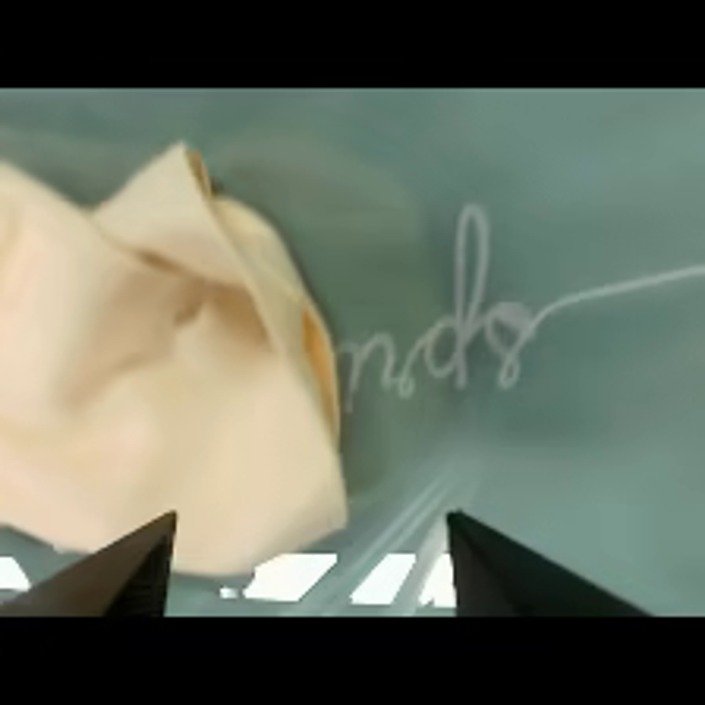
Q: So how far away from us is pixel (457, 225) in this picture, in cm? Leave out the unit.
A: 17.9
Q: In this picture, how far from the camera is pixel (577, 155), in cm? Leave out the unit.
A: 15.9
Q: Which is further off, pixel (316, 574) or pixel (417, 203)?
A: pixel (316, 574)
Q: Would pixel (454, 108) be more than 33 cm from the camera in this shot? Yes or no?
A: No
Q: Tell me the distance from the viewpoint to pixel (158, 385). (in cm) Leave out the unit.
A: 23.0
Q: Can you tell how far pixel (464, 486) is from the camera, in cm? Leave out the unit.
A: 20.9
